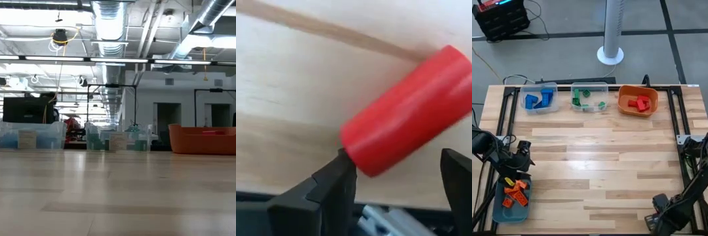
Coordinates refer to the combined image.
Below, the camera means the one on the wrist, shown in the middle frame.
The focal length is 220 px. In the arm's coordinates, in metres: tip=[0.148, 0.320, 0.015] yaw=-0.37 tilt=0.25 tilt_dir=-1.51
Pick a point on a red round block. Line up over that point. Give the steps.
Red round block: pixel (417, 110)
Going straight down, the gripper lands at: (391, 136)
Gap right in the image ≈ 0.006 m
Gap up in the image ≈ 0.030 m
Image right, in the arm's axes = (cos(yaw), sin(yaw)) = (cos(-0.37), sin(-0.37)) = (0.932, -0.362)
Image up, in the arm's axes = (-sin(yaw), cos(yaw)) = (0.362, 0.932)
Move = gap right × image right + gap up × image up = 0.006 × (0.932, -0.362) + 0.030 × (0.362, 0.932) = (0.016, 0.026) m
New position = tip + move = (0.148, 0.320) + (0.016, 0.026) = (0.164, 0.346) m
Distance to move = √(0.016² + 0.026²) = 0.031 m
Lined up already (within 0.02 m)? 0.031 ≥ 0.02, so no
